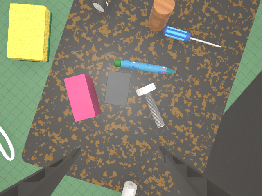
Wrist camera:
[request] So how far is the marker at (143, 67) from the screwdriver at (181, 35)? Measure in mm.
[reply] 99 mm.
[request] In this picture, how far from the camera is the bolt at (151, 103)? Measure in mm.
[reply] 272 mm.
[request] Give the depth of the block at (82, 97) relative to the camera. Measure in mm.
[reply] 242 mm.
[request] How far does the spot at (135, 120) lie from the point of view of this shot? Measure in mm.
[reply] 298 mm.
